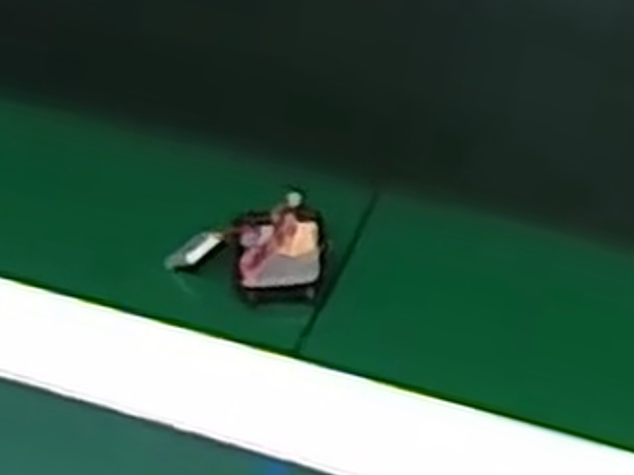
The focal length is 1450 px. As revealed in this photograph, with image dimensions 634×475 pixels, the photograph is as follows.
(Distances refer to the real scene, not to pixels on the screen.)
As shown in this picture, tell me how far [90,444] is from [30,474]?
22 millimetres

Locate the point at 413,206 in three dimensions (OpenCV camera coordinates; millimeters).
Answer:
(40, -13, 602)

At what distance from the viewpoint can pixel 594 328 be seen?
0.616 meters

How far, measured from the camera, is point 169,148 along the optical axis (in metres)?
1.247

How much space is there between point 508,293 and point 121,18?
0.708 metres

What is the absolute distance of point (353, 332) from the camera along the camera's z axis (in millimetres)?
571

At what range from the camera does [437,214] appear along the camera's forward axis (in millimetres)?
606

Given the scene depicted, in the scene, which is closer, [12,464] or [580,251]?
[12,464]

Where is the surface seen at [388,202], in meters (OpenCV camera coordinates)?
(0.030, -0.014, 0.598)

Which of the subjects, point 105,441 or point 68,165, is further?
point 68,165

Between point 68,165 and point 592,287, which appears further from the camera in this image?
point 68,165

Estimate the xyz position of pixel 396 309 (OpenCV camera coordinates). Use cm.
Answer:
(3.2, 2.9, 58.6)

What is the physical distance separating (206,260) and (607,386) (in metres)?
0.178

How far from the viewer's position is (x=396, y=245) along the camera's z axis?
595 millimetres

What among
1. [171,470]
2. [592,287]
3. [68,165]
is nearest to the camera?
[171,470]

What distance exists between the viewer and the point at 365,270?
58.5 centimetres

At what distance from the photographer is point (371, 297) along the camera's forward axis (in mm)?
579

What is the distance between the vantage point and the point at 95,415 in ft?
1.724

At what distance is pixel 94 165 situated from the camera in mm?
1146

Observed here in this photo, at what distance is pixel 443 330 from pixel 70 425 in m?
0.157

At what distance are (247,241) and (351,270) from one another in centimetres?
4.3

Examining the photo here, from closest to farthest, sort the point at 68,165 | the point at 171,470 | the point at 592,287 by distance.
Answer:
the point at 171,470 → the point at 592,287 → the point at 68,165

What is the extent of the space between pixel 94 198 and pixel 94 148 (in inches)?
1.86
